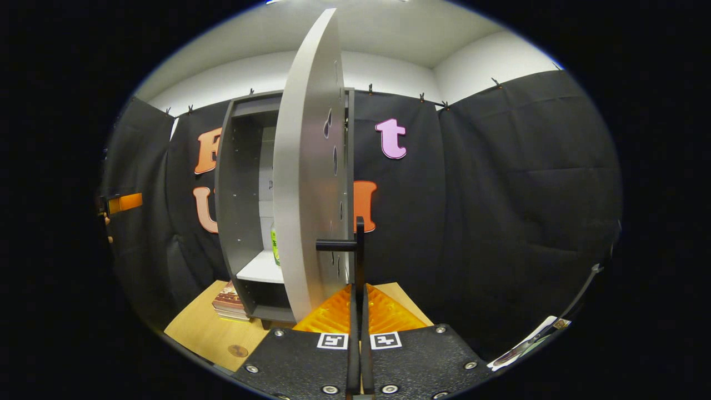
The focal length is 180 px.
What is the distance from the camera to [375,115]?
0.63 metres

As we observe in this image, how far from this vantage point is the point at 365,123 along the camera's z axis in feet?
2.03

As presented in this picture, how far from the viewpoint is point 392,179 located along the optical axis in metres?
0.66

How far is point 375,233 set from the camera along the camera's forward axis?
64.8 cm

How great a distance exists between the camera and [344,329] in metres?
0.06

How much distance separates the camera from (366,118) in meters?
0.62

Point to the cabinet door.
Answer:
(308, 166)

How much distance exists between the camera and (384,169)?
0.65m
